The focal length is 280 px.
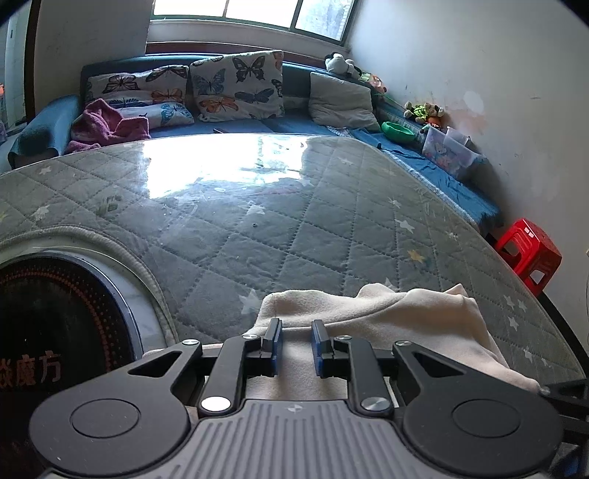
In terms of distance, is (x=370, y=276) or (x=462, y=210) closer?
(x=370, y=276)

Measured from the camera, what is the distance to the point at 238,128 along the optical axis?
1357 mm

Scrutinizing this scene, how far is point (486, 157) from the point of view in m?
1.551

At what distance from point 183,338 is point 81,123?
4.323 feet

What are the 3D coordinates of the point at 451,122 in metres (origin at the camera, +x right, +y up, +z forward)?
(1.222, 1.076, 1.709)

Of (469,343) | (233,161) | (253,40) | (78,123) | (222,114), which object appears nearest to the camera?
(469,343)

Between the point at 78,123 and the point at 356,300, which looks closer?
the point at 356,300

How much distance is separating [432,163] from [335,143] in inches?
60.43

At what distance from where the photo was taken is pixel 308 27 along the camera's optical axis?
201.9 centimetres

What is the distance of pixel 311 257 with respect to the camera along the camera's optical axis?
252 mm

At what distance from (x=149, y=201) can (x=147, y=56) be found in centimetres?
160.6

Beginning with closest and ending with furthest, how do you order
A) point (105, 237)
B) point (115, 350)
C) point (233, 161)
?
point (115, 350)
point (105, 237)
point (233, 161)

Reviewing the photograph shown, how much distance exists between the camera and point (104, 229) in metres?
0.213

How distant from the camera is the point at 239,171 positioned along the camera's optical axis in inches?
13.21

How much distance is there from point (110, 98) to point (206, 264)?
58.13 inches

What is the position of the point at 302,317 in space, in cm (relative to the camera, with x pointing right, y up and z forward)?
(0.4, -3.7, 17.2)

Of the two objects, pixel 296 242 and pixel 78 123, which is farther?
pixel 78 123

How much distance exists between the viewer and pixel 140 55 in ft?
3.651

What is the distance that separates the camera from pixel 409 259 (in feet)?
0.953

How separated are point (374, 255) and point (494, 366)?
16.4 cm

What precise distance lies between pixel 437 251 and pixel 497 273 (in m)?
0.121

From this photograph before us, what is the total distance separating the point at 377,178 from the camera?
430mm

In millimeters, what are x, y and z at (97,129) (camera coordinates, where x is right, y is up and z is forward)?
(-848, 557, 842)
